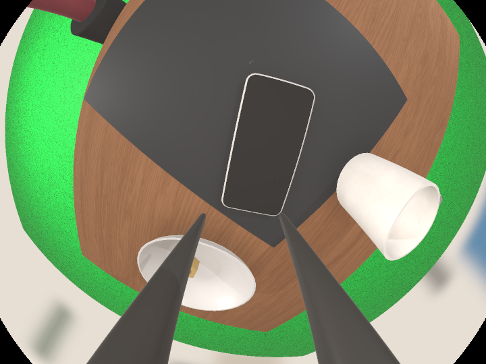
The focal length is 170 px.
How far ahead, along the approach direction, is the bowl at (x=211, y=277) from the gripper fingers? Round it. 4 in
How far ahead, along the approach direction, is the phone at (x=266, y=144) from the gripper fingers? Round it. 4 in
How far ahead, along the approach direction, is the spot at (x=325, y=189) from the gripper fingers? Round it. 4 in
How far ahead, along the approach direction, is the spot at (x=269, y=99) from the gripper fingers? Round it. 4 in
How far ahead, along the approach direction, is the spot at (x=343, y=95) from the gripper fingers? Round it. 4 in
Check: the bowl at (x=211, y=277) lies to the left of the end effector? yes
